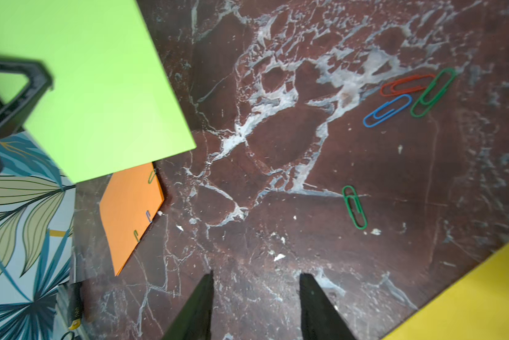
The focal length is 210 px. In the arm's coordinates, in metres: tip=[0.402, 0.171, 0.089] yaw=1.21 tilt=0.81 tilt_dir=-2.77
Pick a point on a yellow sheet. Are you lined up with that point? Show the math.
Yellow sheet: pixel (492, 313)
Spot straight below the gripper: (314, 248)
Error right in the picture ≈ 0.090 m
Error up in the picture ≈ -0.015 m
Picture right, in the arm's axes = (cos(yaw), sin(yaw)) = (cos(1.21), sin(1.21)) = (0.353, 0.936)
Picture up, in the arm's axes = (-sin(yaw), cos(yaw)) = (-0.936, 0.353)
Move = error right × picture right + error up × picture up = 0.090 × (0.353, 0.936) + (-0.015) × (-0.936, 0.353) = (0.046, 0.079) m
Goal = tip + move = (0.402, 0.171) + (0.046, 0.079) = (0.448, 0.250) m
Length of the move = √(0.046² + 0.079²) = 0.091 m
Lined up (within 0.02 m)? 0.091 ≥ 0.02, so no
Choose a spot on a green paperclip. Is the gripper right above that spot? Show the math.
Green paperclip: pixel (421, 101)
Spot straight below the gripper: (314, 248)
Error right in the picture ≈ 0.069 m
Error up in the picture ≈ 0.089 m
Picture right, in the arm's axes = (cos(yaw), sin(yaw)) = (cos(1.21), sin(1.21)) = (0.353, 0.936)
Picture up, in the arm's axes = (-sin(yaw), cos(yaw)) = (-0.936, 0.353)
Move = error right × picture right + error up × picture up = 0.069 × (0.353, 0.936) + 0.089 × (-0.936, 0.353) = (-0.059, 0.096) m
Goal = tip + move = (0.402, 0.171) + (-0.059, 0.096) = (0.343, 0.267) m
Length of the move = √((-0.059)² + 0.096²) = 0.113 m
Lined up (within 0.02 m)? 0.113 ≥ 0.02, so no
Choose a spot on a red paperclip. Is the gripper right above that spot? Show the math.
Red paperclip: pixel (412, 78)
Spot straight below the gripper: (314, 248)
Error right in the picture ≈ 0.066 m
Error up in the picture ≈ 0.104 m
Picture right, in the arm's axes = (cos(yaw), sin(yaw)) = (cos(1.21), sin(1.21)) = (0.353, 0.936)
Picture up, in the arm's axes = (-sin(yaw), cos(yaw)) = (-0.936, 0.353)
Move = error right × picture right + error up × picture up = 0.066 × (0.353, 0.936) + 0.104 × (-0.936, 0.353) = (-0.074, 0.098) m
Goal = tip + move = (0.402, 0.171) + (-0.074, 0.098) = (0.328, 0.269) m
Length of the move = √((-0.074)² + 0.098²) = 0.123 m
Lined up (within 0.02 m)? 0.123 ≥ 0.02, so no
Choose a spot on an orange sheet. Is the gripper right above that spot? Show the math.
Orange sheet: pixel (132, 198)
Spot straight below the gripper: (314, 248)
Error right in the picture ≈ -0.302 m
Error up in the picture ≈ 0.027 m
Picture right, in the arm's axes = (cos(yaw), sin(yaw)) = (cos(1.21), sin(1.21)) = (0.353, 0.936)
Picture up, in the arm's axes = (-sin(yaw), cos(yaw)) = (-0.936, 0.353)
Move = error right × picture right + error up × picture up = -0.302 × (0.353, 0.936) + 0.027 × (-0.936, 0.353) = (-0.132, -0.273) m
Goal = tip + move = (0.402, 0.171) + (-0.132, -0.273) = (0.270, -0.102) m
Length of the move = √((-0.132)² + (-0.273)²) = 0.303 m
Lined up (within 0.02 m)? 0.303 ≥ 0.02, so no
